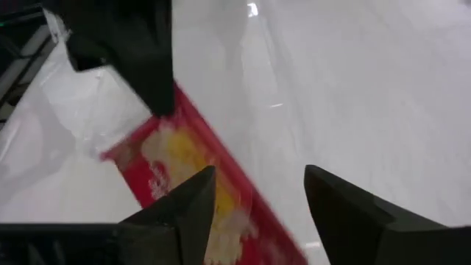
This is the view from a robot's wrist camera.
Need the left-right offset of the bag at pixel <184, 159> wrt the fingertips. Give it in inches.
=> 1.8 in to the left
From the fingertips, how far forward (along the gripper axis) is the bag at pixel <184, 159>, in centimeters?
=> 4.8 cm
